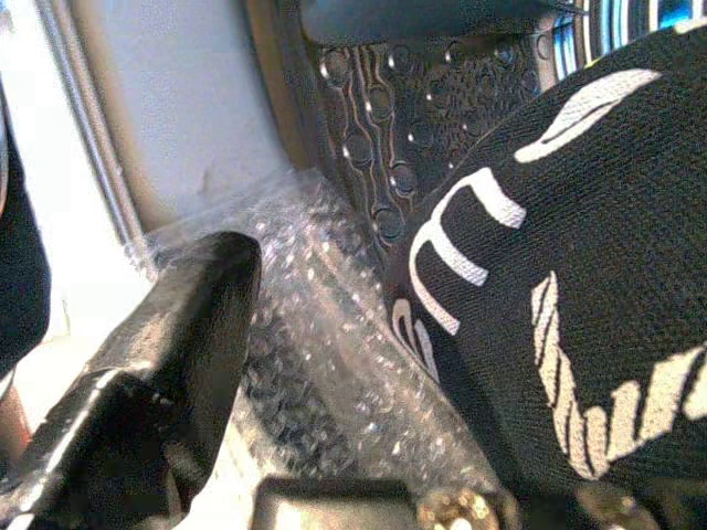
How far from the camera would you say the printed cloth seen at (574, 287) is? No need to be exact. -> 3 inches
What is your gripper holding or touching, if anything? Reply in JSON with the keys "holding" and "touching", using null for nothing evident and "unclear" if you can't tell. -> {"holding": null, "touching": "unclear"}
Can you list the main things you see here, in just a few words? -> Black fabric with white print, crinkly clear plastic, a dark studded surface, something blue-striped, a black gripper finger.
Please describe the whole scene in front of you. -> Black fabric with bold white markings fills the right side, next to a crinkly, shiny sheet of clear plastic in the middle. Behind them are a dark surface with raised round bumps and a smooth grey surface, with something blue-striped in the top right corner. A black gripper finger reaches in from the lower left, and the light is bright and harsh.
